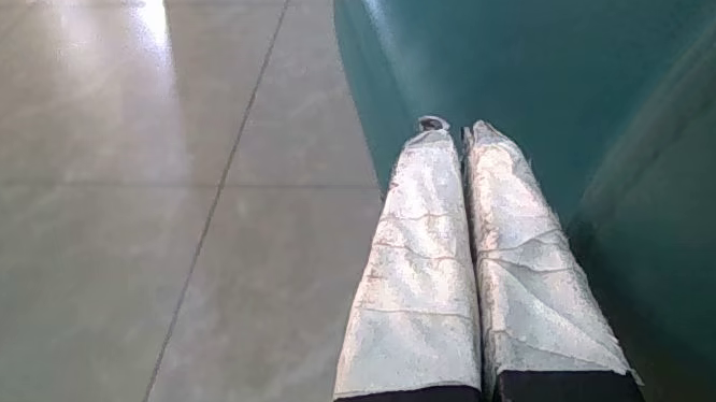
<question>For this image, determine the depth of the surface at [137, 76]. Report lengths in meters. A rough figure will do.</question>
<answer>1.43 m</answer>
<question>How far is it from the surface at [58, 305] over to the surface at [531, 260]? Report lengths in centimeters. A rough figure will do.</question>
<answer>103 cm</answer>
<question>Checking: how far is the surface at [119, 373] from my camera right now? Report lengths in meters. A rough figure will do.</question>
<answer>0.92 m</answer>
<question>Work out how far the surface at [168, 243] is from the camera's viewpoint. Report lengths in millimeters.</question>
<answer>1089 mm</answer>
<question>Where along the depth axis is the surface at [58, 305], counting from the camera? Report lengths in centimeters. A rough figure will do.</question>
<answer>102 cm</answer>
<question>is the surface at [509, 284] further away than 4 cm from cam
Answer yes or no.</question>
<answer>yes</answer>
